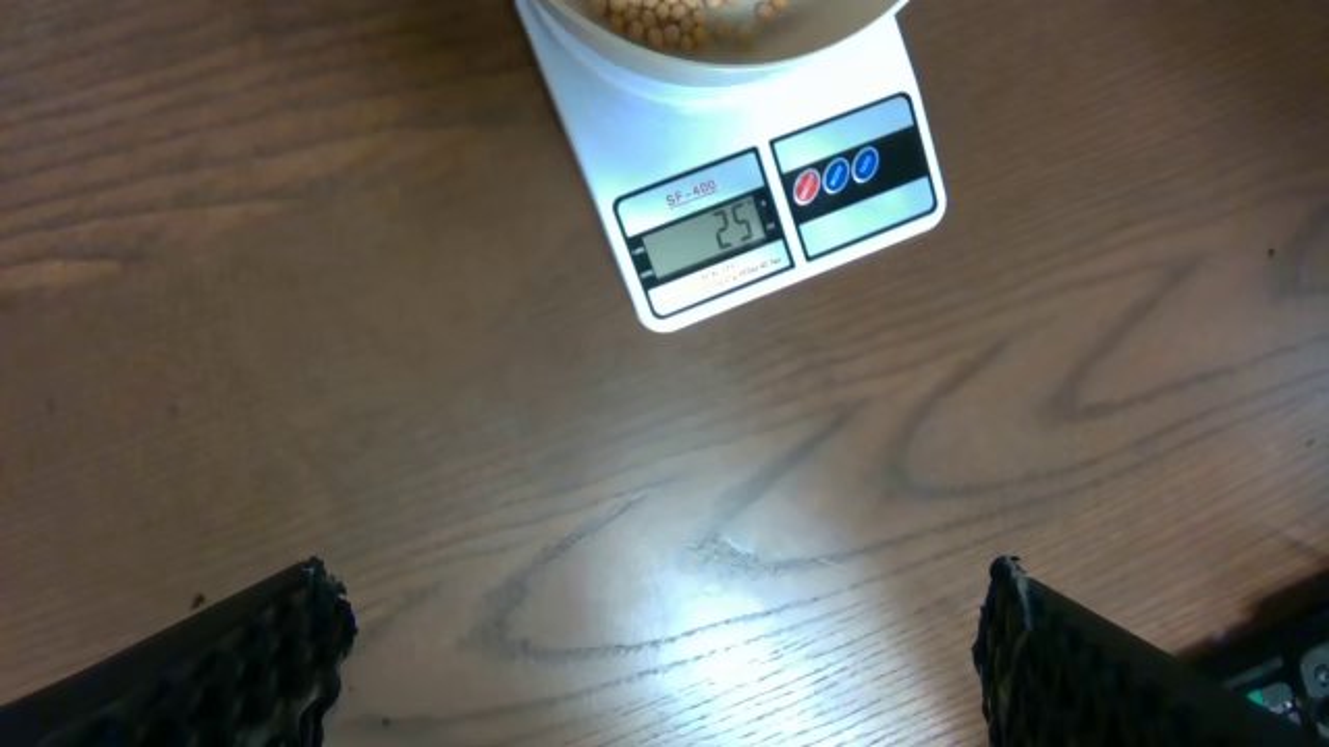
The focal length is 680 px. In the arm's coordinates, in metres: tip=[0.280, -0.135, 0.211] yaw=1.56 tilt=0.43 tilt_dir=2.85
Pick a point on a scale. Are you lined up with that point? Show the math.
Scale: pixel (763, 177)
Spot straight below the gripper: (607, 426)
Offset right in the image ≈ 0.065 m
Offset up in the image ≈ 0.111 m
Image right, in the arm's axes = (cos(yaw), sin(yaw)) = (cos(1.56), sin(1.56)) = (0.011, 1.000)
Image up, in the arm's axes = (-sin(yaw), cos(yaw)) = (-1.000, 0.011)
Move = offset right · image right + offset up · image up = 0.065 · (0.011, 1.000) + 0.111 · (-1.000, 0.011) = (-0.110, 0.066) m
New position = tip + move = (0.280, -0.135) + (-0.110, 0.066) = (0.170, -0.069) m
Distance to move = √((-0.110)² + 0.066²) = 0.128 m
Lined up (within 0.02 m)? 0.128 ≥ 0.02, so no
